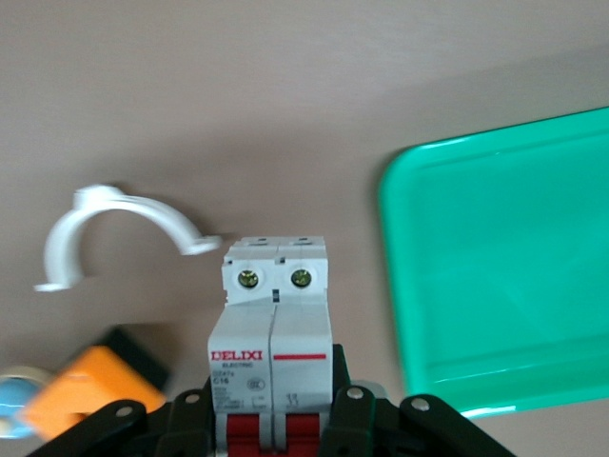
circuit breaker (x, y): 276,323
the surface at 519,19 vs the surface at 242,273 nearer: surface at 242,273
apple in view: no
